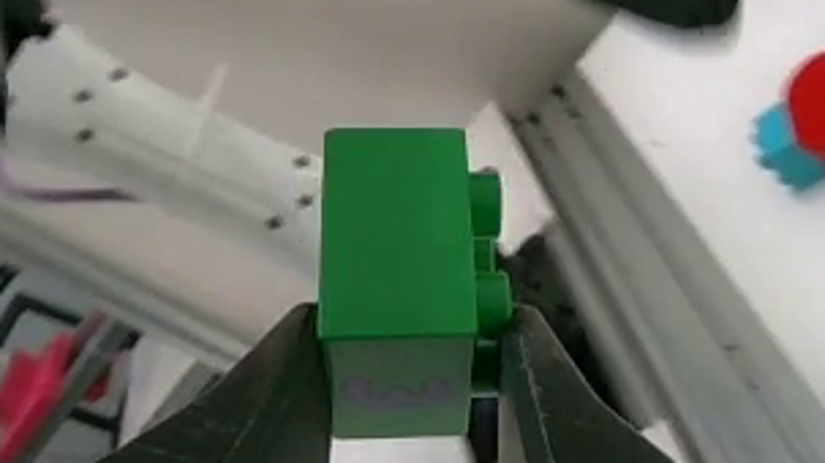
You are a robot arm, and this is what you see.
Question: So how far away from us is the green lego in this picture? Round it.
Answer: 13 centimeters

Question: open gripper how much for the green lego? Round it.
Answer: 2 centimeters

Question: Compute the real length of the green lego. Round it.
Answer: 4 centimeters

